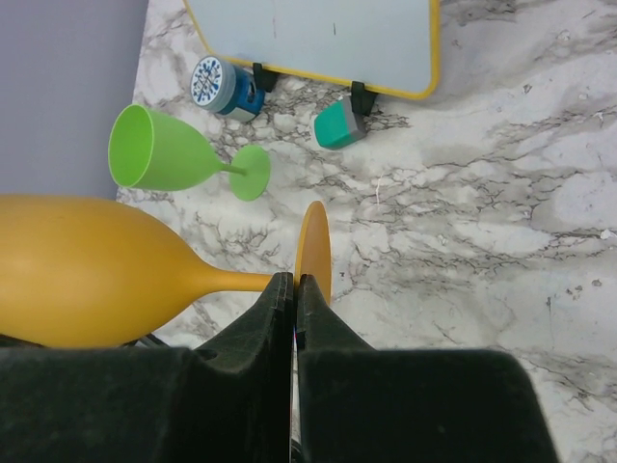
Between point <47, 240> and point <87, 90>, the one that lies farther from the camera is point <87, 90>.
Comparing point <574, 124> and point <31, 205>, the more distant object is point <574, 124>.
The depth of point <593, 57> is 290mm.
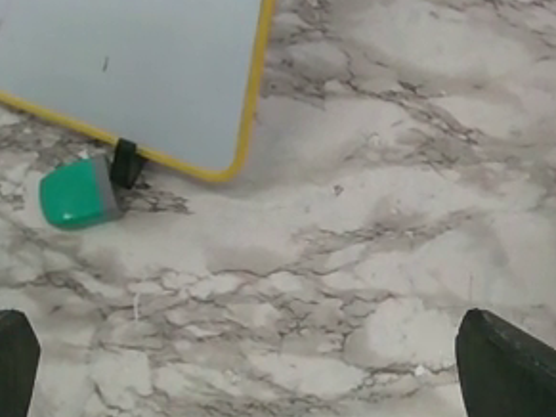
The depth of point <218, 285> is 511mm.
